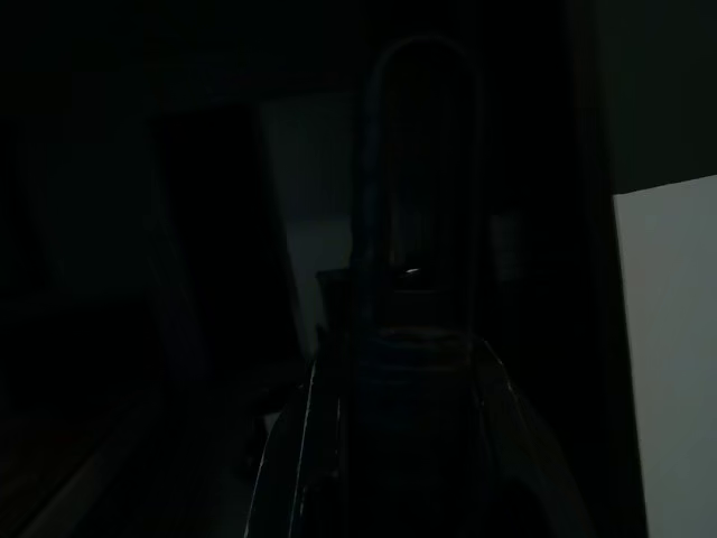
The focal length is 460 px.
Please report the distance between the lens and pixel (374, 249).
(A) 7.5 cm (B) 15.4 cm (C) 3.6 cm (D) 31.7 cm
(A)
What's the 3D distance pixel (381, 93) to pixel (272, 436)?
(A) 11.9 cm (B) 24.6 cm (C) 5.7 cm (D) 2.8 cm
(C)
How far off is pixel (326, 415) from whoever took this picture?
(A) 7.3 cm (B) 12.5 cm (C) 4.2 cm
(A)
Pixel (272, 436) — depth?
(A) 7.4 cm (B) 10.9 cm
(A)
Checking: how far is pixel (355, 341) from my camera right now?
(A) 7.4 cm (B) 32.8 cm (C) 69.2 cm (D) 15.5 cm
(A)
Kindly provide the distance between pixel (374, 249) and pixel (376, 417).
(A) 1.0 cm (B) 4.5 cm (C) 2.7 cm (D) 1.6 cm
(C)
